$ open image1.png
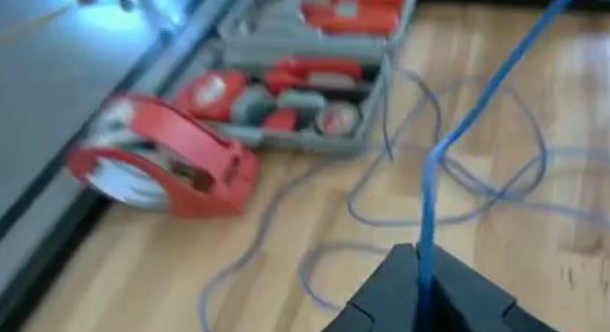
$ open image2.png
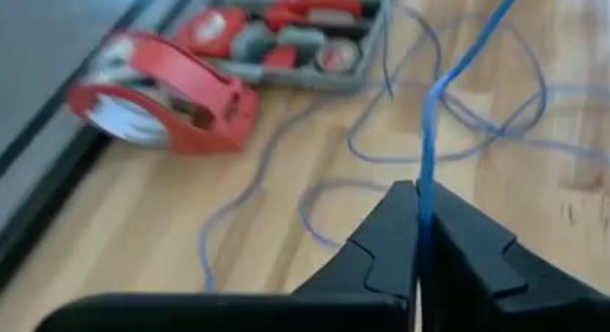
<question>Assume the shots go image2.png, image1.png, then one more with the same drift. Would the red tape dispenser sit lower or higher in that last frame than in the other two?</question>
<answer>Lower.</answer>
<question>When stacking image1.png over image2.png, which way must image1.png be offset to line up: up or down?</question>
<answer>Up.</answer>
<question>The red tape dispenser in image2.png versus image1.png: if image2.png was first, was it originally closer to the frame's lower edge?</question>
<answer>No.</answer>
